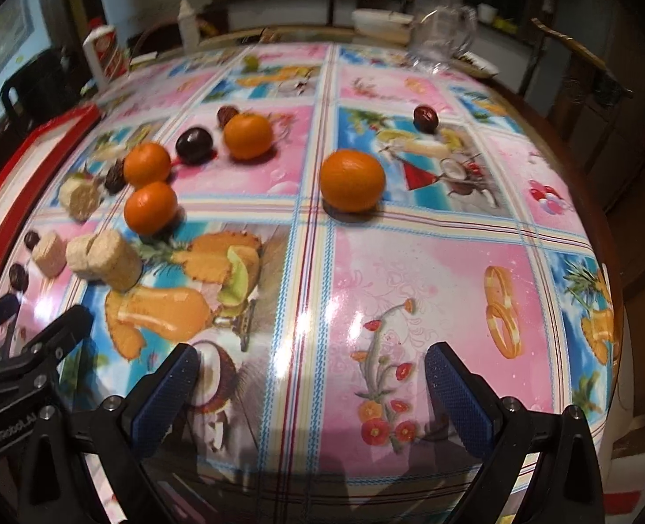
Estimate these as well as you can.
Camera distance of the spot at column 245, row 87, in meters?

roughly 0.253 m

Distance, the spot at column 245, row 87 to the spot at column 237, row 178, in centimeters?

roughly 16.9 cm

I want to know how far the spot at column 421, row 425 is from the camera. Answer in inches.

roughly 3.7 in

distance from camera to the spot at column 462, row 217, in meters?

roughly 0.155 m

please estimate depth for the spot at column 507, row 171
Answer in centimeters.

roughly 18.6 cm

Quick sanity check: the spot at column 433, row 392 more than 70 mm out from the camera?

yes

